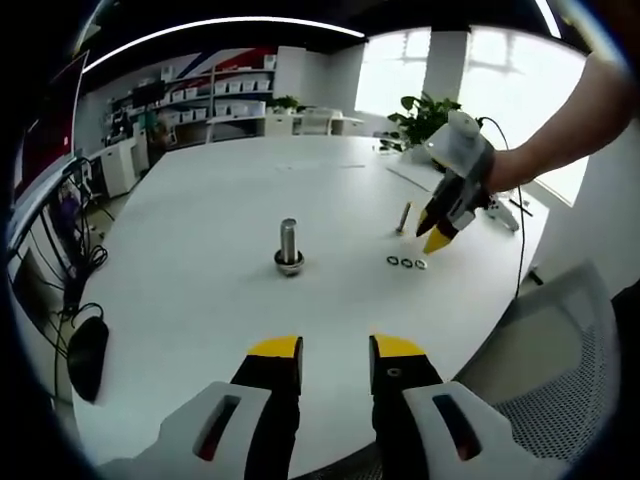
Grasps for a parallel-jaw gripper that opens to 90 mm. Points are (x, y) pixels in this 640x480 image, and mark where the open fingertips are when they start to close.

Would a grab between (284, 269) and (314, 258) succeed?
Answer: No

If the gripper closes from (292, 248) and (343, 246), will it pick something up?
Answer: No

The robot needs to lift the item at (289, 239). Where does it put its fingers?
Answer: [[274, 248], [302, 241]]

